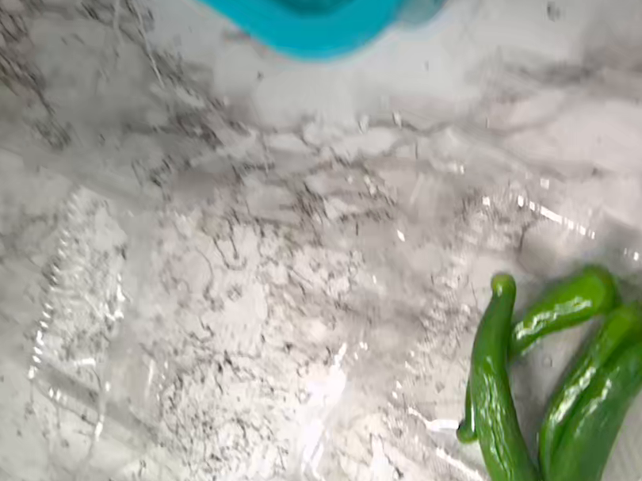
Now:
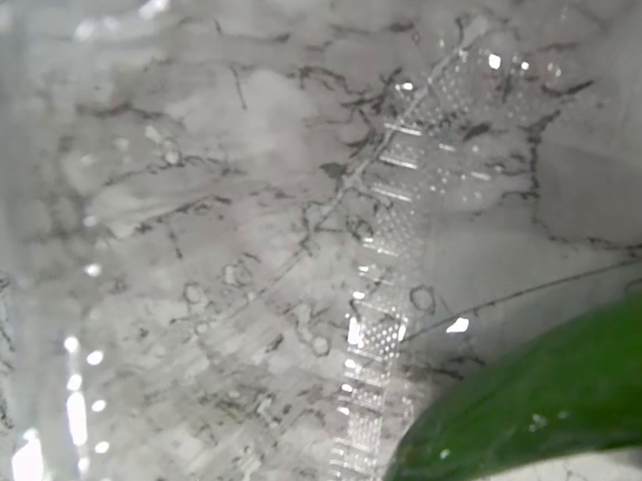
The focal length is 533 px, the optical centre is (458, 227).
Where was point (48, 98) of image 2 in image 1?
[315, 158]
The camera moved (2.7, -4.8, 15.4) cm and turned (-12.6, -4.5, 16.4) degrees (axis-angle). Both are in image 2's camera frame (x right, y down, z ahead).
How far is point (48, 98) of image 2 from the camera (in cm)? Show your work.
Same point in image 1: (315, 158)
Lens distortion: small, but non-square pixels can throw off triangulation
Estimated depth: about 12.5 cm
